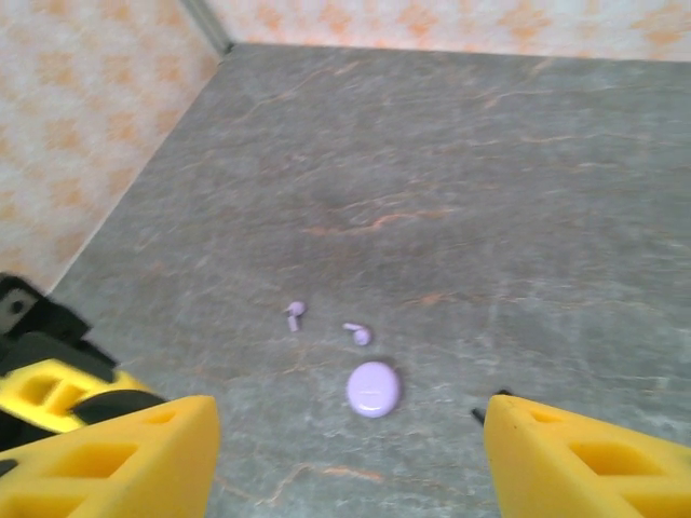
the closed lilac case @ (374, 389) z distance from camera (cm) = 37.7
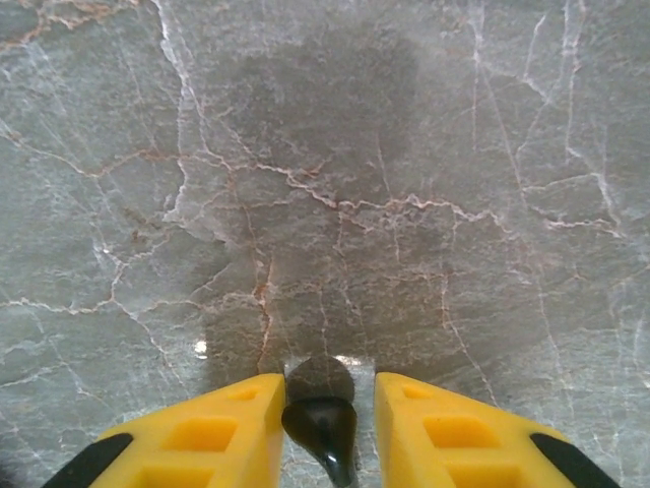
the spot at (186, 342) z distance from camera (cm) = 8.9
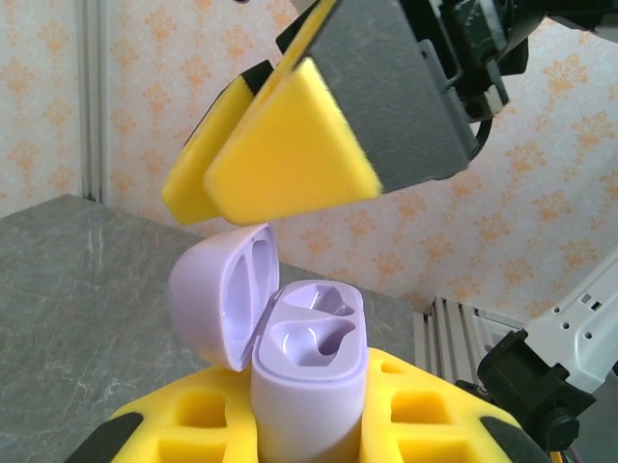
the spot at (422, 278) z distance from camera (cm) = 70.4
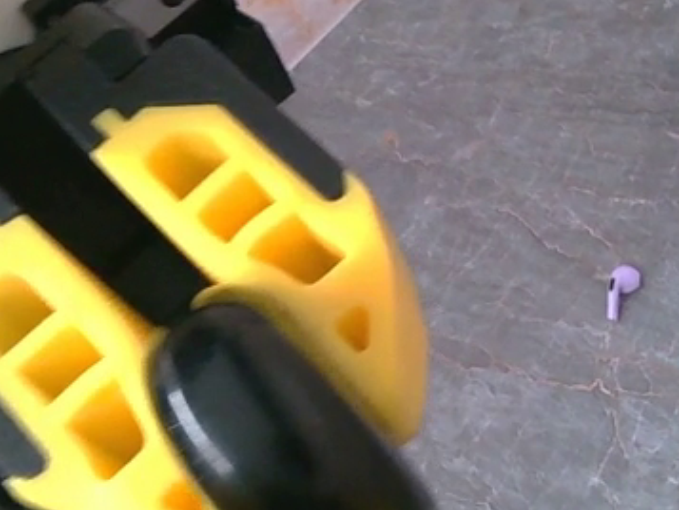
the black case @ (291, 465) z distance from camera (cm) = 8.4
